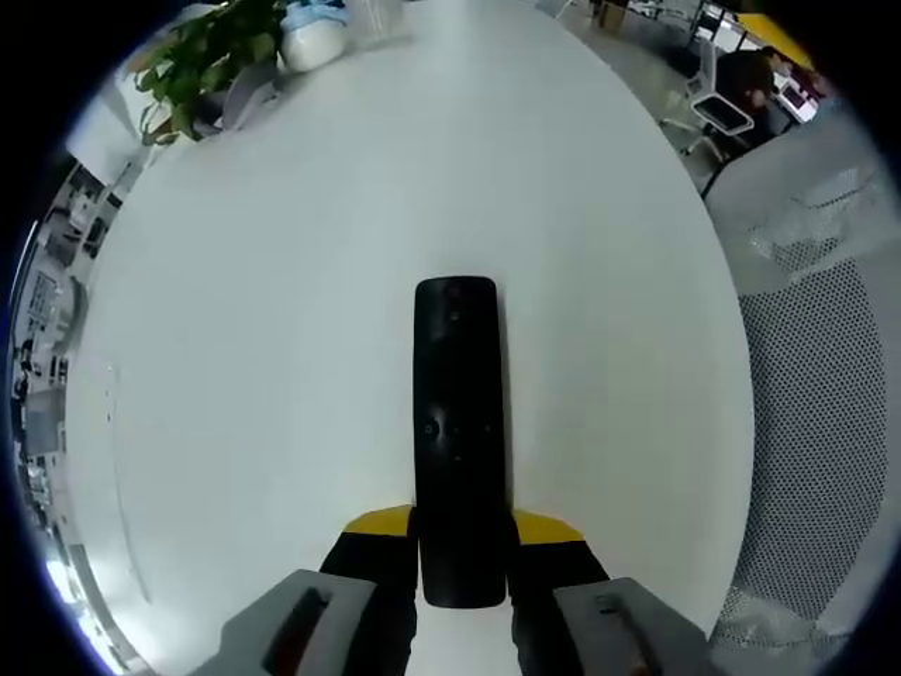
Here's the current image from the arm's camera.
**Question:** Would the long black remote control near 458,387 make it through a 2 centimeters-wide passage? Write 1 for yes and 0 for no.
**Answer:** 0

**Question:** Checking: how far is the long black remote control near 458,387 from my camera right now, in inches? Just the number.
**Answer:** 4.5

